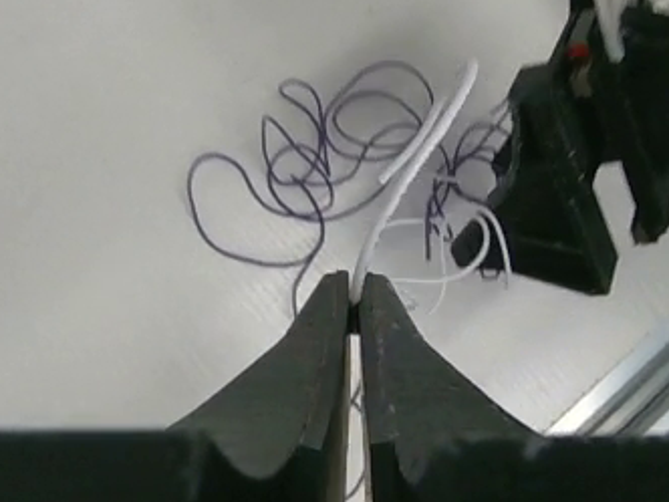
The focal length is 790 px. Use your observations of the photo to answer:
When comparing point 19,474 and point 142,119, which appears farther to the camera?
point 142,119

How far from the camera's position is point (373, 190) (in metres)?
0.464

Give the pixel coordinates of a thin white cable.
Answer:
(420, 150)

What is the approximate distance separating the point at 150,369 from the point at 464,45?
267 millimetres

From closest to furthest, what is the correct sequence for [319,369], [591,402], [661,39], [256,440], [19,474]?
[19,474], [256,440], [319,369], [661,39], [591,402]

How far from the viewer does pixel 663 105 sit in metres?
0.292

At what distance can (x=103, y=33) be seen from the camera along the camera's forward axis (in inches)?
17.76

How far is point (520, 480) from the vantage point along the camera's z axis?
33mm

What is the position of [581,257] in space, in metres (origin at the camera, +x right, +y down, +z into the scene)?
(0.101, 0.002, 0.322)

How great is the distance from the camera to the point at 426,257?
0.463 meters

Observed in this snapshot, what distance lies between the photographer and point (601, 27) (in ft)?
0.924

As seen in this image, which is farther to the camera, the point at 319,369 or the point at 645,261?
the point at 645,261

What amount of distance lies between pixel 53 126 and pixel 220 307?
0.137 meters

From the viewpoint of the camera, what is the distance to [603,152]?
30.5cm

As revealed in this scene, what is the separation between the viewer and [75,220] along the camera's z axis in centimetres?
43.7

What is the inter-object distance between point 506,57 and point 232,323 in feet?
0.766

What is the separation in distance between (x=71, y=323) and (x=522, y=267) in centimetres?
24.1

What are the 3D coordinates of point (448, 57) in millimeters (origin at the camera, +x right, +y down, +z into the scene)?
(70, -119, 480)
